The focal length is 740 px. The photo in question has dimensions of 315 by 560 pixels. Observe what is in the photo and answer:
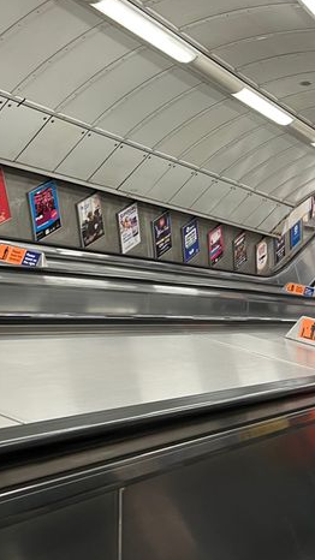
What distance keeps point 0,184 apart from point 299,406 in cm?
866

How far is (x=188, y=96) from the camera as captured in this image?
37.2 ft

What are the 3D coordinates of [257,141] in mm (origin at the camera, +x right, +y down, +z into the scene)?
(2020, -2786, 14718)

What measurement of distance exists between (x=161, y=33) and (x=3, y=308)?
4004mm

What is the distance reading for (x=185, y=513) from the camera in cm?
212

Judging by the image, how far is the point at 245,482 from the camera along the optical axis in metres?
2.42

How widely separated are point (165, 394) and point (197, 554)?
2.08ft

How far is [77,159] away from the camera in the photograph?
37.3 ft

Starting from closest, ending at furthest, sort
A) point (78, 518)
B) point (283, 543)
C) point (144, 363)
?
1. point (78, 518)
2. point (283, 543)
3. point (144, 363)

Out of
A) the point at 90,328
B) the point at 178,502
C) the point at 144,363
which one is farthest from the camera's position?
the point at 90,328

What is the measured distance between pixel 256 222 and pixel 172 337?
49.4ft

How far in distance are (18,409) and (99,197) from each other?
37.0 ft

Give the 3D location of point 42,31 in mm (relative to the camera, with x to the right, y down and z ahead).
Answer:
(-1285, -2763, 8085)

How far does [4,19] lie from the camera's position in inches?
300

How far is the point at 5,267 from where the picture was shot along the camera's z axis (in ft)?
20.9

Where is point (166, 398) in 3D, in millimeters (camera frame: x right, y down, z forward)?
(32, 397, 2585)

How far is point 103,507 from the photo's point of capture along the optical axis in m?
1.81

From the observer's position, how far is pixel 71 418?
1.87m

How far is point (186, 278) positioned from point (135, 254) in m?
2.58

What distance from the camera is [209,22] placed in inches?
342

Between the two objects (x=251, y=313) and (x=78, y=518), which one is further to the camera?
(x=251, y=313)

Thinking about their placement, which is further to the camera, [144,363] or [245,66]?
[245,66]
